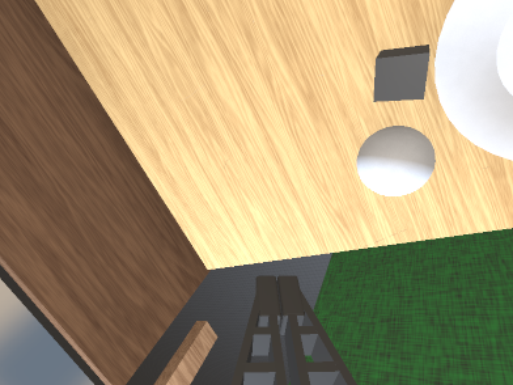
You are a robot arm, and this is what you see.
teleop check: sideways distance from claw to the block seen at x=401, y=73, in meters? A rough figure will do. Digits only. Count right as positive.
0.12
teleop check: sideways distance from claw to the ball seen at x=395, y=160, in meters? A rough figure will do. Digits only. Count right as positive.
0.12
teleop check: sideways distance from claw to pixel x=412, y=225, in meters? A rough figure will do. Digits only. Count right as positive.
0.19
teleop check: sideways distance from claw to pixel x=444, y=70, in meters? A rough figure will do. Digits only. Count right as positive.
0.16
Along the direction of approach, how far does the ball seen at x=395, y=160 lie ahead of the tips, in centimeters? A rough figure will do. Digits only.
15
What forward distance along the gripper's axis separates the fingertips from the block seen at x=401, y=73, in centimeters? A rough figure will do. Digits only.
18
